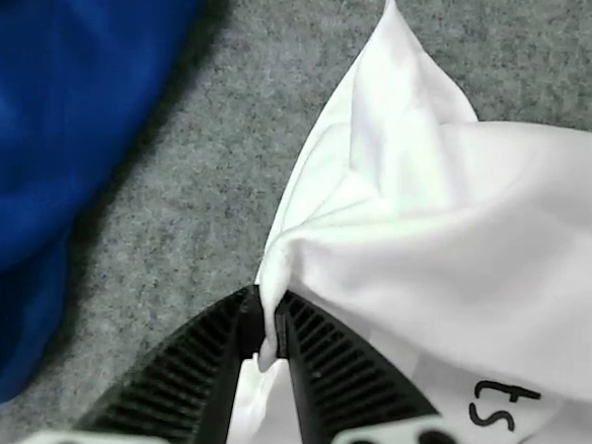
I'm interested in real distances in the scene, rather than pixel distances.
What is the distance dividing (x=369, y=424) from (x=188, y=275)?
94mm

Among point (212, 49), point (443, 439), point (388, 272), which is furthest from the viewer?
point (212, 49)

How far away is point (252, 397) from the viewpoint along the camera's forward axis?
143 millimetres

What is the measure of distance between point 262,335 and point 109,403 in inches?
1.72

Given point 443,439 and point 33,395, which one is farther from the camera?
point 33,395

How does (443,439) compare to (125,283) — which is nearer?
(443,439)

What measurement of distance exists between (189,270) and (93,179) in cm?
4.3

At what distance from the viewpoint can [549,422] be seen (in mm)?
143

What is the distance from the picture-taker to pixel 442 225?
13.3cm

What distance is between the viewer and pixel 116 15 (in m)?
0.144

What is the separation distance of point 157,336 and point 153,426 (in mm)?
81

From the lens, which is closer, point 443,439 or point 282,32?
point 443,439

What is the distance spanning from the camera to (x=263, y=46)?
168 millimetres

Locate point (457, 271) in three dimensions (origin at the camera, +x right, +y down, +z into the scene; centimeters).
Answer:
(4.7, 1.4, 13.6)

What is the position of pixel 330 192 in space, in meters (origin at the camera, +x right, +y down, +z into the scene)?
(0.011, -0.010, 0.149)

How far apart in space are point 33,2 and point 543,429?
19.9 centimetres

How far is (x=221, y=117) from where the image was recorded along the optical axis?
0.165 meters

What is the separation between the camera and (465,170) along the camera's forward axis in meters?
0.141

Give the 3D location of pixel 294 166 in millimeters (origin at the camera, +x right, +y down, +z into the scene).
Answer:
(-1, -20, 163)

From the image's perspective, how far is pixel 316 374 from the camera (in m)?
0.094

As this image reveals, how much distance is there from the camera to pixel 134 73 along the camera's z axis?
148 mm

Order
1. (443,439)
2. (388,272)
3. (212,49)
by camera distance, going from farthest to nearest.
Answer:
(212,49), (388,272), (443,439)

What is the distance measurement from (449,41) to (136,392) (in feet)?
0.504
